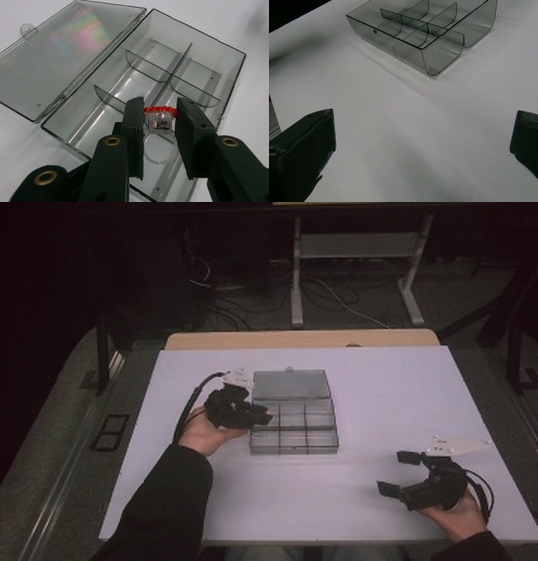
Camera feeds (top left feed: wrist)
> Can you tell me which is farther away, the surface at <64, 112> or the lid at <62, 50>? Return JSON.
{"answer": "lid at <62, 50>"}
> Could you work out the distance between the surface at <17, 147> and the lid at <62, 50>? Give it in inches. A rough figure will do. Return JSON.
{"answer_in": 5}
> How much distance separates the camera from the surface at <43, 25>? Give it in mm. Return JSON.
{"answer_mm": 250}
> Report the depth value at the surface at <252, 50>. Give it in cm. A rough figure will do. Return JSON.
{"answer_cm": 27}
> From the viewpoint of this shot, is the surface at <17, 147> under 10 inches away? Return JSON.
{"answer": true}
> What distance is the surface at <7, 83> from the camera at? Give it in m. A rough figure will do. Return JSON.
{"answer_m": 0.21}
